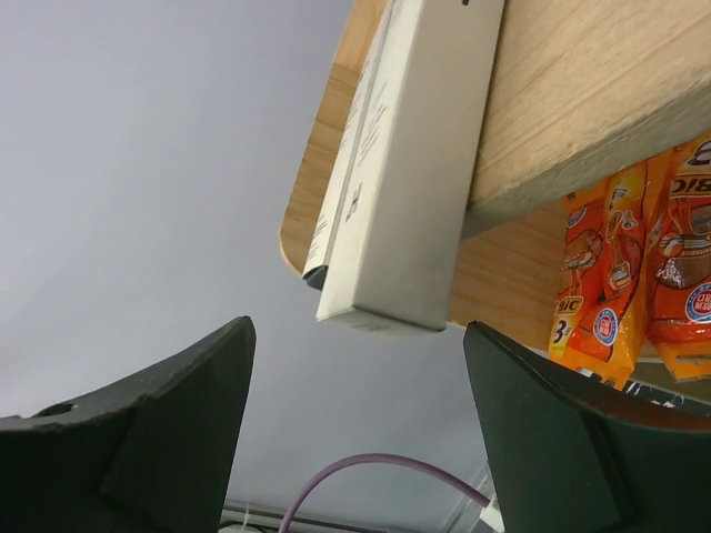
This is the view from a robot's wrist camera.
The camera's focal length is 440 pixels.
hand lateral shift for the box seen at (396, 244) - Right: 13 millimetres.
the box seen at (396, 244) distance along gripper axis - 14 millimetres.
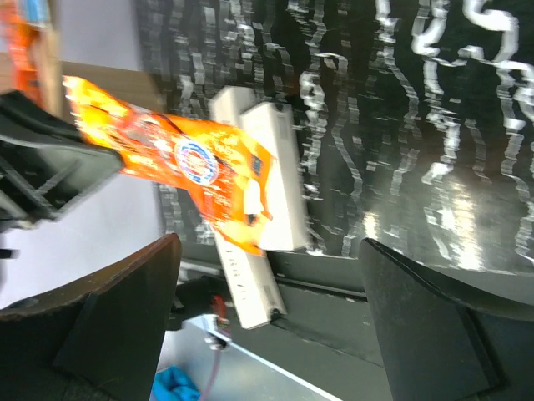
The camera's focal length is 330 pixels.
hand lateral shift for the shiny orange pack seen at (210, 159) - Left: 29 millimetres.
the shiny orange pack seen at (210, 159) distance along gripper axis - 45 millimetres.
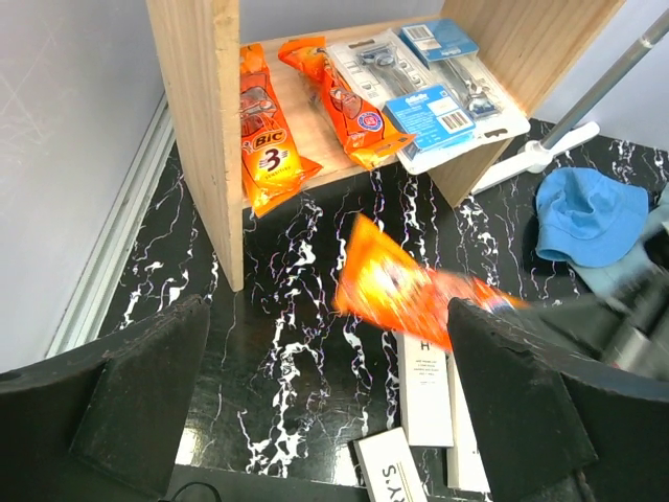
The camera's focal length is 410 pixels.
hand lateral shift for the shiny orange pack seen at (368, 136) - Right: 32 millimetres.
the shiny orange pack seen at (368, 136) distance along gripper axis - 264 millimetres.
